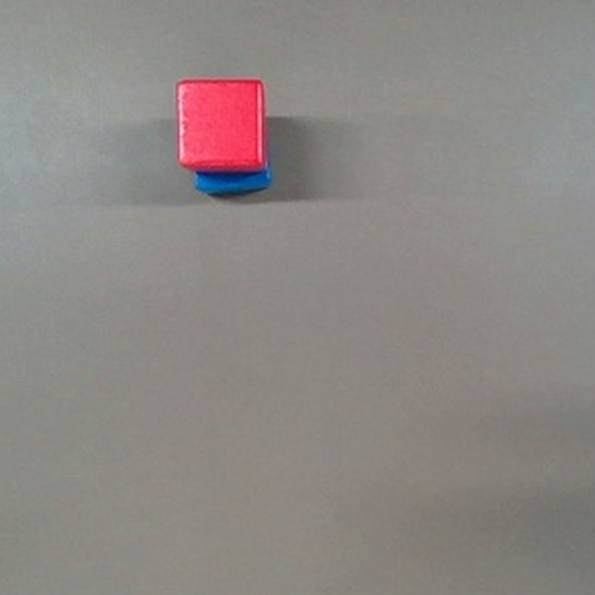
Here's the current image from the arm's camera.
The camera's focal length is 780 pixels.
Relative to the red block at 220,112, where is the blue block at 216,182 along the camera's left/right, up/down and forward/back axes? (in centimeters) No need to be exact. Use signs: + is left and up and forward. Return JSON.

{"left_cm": 1, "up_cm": -3, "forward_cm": 6}

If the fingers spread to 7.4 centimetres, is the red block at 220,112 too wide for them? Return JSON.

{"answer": false}

